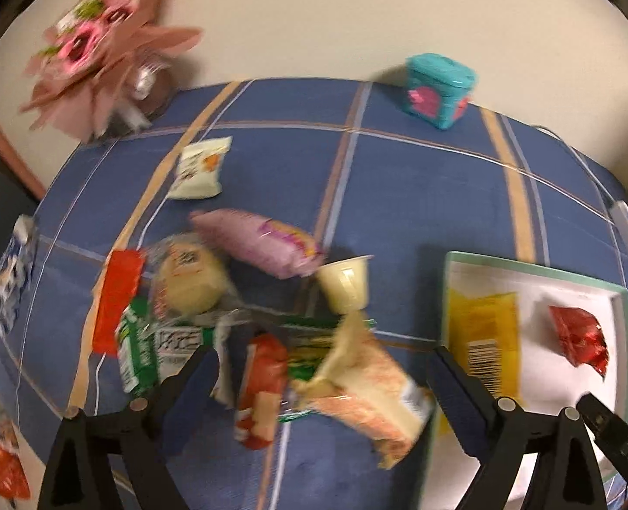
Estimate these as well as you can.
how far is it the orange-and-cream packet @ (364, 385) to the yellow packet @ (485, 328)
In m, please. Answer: That's roughly 0.091 m.
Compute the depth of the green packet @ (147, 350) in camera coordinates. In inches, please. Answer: Its depth is about 6.6 in.
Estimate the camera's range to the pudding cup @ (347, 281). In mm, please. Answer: About 182 mm from the camera.
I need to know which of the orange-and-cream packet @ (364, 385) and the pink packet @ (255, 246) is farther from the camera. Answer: It would be the pink packet.
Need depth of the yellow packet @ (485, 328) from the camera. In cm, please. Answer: I'd say 14.2 cm.
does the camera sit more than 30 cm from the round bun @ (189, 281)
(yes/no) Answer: no
